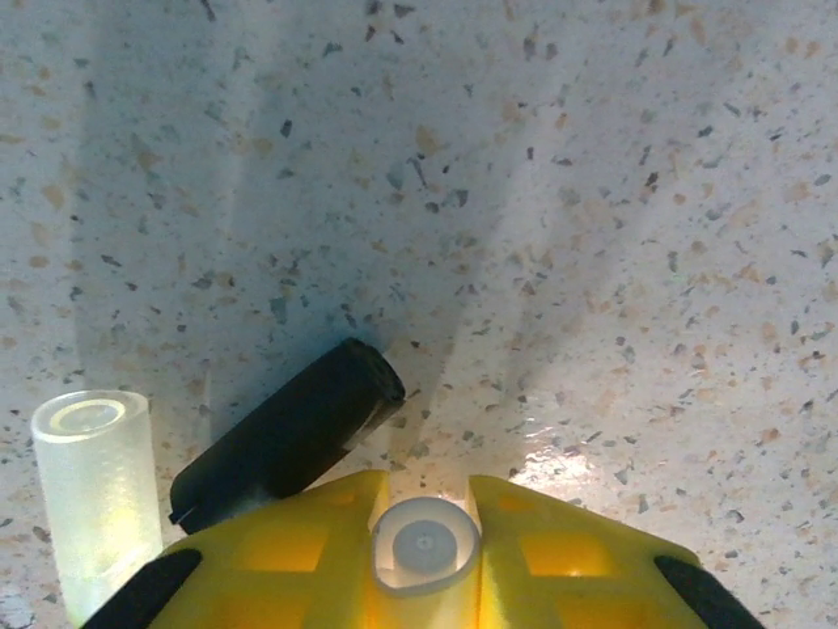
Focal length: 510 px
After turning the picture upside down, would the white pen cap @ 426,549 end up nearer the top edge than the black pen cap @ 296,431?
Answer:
Yes.
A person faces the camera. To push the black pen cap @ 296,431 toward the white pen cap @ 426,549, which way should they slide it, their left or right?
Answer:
Left.
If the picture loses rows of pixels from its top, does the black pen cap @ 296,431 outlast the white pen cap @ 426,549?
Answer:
No.
